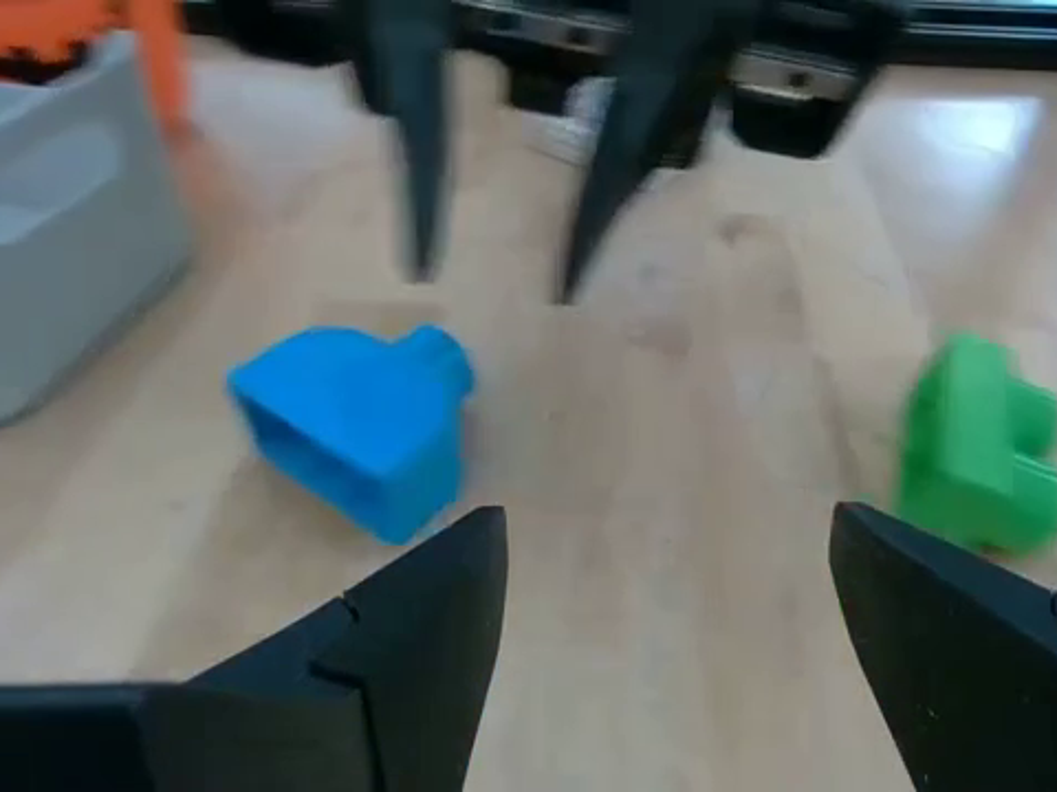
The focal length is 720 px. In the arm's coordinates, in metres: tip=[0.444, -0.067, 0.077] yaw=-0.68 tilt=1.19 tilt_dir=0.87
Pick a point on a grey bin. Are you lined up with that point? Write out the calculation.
Grey bin: pixel (36, 218)
Where the gripper would land, going straight down: (626, 745)
Offset right in the picture ≈ -0.182 m
Offset up in the picture ≈ 0.128 m
Picture right, in the arm's axes = (cos(yaw), sin(yaw)) = (cos(-0.68), sin(-0.68)) = (0.778, -0.629)
Picture up, in the arm's axes = (-sin(yaw), cos(yaw)) = (0.629, 0.778)
Move = offset right * picture right + offset up * picture up = -0.182 * (0.778, -0.629) + 0.128 * (0.629, 0.778) = (-0.061, 0.214) m
Target = tip + move = (0.444, -0.067) + (-0.061, 0.214) = (0.383, 0.147) m
Length of the move = sqrt((-0.061)^2 + 0.214^2) = 0.223 m
Lined up (within 0.02 m)? 0.223 >= 0.02, so no
